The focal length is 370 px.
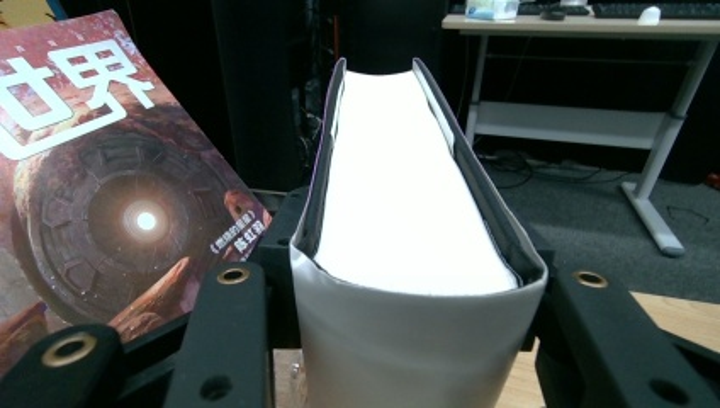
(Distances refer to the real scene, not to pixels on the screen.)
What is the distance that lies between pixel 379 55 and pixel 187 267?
1548 mm

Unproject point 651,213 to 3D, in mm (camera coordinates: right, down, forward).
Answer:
(1158, 38, 1450)

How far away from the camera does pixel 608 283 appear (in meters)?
0.07

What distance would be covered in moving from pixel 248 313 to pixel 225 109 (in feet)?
4.14

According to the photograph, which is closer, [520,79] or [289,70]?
[289,70]

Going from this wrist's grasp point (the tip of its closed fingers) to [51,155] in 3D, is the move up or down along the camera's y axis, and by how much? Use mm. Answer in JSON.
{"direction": "up", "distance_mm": 28}

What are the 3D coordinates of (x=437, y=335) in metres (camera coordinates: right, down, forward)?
(0.013, 0.022, 0.061)

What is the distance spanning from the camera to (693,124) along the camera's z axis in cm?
159.4

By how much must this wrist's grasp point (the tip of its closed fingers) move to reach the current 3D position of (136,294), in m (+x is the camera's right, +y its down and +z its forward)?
(-0.112, 0.036, 0.058)

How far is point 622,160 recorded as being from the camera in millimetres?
1777

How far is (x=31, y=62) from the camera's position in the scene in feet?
0.55

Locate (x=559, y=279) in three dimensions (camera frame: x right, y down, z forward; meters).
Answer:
(0.039, 0.015, 0.071)

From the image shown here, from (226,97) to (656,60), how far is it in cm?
157.4

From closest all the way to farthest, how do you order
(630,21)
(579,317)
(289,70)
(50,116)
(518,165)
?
(579,317) < (50,116) < (630,21) < (289,70) < (518,165)

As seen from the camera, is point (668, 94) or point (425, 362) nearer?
point (425, 362)

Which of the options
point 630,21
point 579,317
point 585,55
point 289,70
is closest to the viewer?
point 579,317

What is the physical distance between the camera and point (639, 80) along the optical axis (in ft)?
4.70

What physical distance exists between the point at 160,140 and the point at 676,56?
179.8cm

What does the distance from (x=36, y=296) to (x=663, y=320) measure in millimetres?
418

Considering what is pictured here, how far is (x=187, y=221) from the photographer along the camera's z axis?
0.653 feet

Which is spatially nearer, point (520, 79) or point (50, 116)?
point (50, 116)

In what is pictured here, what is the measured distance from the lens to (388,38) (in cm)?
149.6

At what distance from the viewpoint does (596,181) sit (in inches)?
68.71

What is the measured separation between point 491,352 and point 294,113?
145.7 centimetres

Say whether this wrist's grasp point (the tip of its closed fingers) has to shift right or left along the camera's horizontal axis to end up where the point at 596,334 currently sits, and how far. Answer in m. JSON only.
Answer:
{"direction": "right", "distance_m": 0.028}

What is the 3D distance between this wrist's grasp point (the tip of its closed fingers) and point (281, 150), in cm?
142.0

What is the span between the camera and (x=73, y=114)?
6.77 inches
